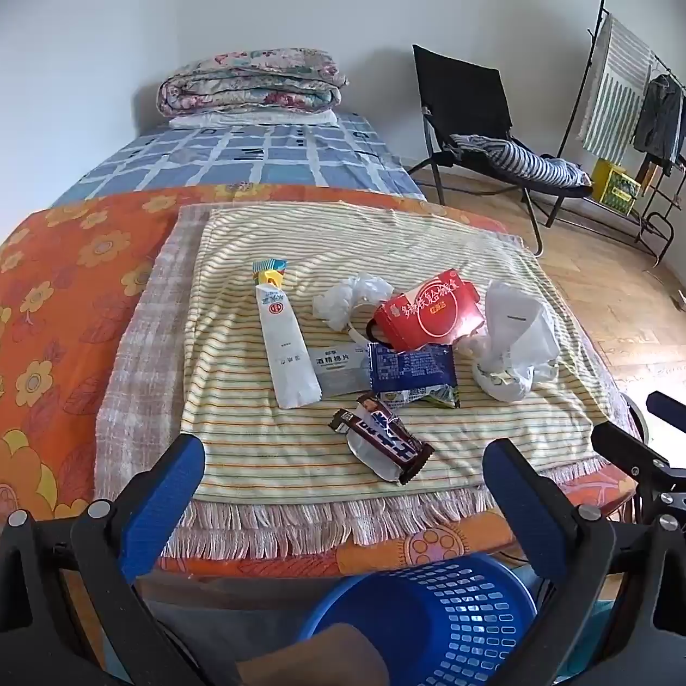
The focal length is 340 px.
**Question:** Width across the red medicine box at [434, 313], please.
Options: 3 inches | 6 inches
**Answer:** 3 inches

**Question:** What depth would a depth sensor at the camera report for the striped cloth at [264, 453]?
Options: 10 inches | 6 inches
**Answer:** 10 inches

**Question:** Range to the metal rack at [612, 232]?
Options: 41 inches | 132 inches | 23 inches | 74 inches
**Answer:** 74 inches

